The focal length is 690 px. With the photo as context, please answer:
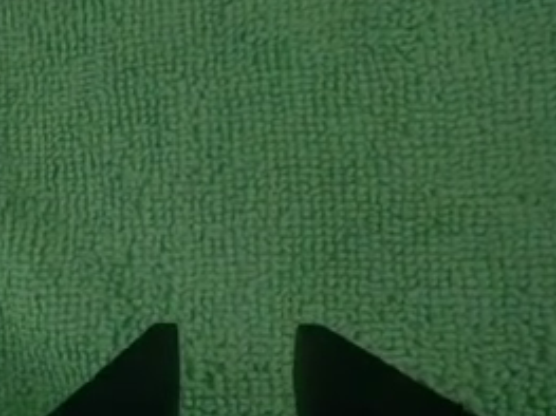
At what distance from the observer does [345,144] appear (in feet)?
0.446

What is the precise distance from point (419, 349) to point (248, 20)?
72mm

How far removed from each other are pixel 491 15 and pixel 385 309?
58 millimetres

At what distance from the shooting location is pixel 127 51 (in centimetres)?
14.2

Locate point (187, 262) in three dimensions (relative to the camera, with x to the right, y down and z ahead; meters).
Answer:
(-0.019, 0.011, 0.138)

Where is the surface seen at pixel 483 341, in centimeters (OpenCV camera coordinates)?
(3.7, 2.5, 13.0)

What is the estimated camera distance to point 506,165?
132mm

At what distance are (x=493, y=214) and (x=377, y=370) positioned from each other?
0.180ft

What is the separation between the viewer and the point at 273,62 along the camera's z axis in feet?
0.455

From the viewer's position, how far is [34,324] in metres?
0.138

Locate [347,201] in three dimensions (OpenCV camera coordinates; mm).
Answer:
(13, -1, 135)

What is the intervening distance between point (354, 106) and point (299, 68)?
0.013 meters

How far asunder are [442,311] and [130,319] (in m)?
0.061

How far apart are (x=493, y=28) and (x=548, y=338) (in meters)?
0.058

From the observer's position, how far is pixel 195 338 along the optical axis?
0.136m

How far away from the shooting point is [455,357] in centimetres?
13.1

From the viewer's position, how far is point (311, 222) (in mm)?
135

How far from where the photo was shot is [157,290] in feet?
0.452
